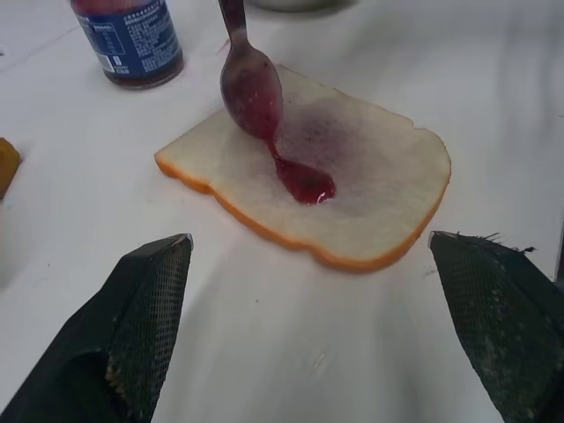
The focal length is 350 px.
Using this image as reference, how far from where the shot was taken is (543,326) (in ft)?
0.199

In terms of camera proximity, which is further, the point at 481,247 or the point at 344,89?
the point at 344,89

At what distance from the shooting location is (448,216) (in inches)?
6.45

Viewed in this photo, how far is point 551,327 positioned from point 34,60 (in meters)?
0.362

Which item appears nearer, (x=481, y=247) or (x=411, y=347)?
(x=481, y=247)

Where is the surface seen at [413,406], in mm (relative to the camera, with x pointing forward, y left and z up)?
(118, -45, -66)

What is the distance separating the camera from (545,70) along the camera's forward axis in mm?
220

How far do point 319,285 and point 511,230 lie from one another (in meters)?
0.092

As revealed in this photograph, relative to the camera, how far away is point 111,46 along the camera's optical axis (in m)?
0.216

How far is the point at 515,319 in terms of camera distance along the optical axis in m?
0.067

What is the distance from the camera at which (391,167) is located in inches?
6.64

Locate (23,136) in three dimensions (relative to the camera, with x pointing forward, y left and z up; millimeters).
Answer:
(223, 168, 51)

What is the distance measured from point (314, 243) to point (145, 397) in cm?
9.1

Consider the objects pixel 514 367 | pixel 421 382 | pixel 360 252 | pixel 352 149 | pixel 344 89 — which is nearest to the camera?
pixel 514 367

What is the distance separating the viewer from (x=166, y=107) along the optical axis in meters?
0.229

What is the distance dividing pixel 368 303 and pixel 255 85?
0.350ft

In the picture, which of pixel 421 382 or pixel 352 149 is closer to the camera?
pixel 421 382

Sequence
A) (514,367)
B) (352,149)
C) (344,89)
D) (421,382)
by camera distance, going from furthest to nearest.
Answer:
(344,89) → (352,149) → (421,382) → (514,367)

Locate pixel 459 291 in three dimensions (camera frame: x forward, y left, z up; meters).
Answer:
(0.088, -0.045, -0.020)

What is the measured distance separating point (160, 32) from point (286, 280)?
0.598 ft

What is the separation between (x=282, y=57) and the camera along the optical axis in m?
0.254

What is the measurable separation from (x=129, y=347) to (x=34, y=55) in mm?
324

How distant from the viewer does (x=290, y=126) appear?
0.191 m
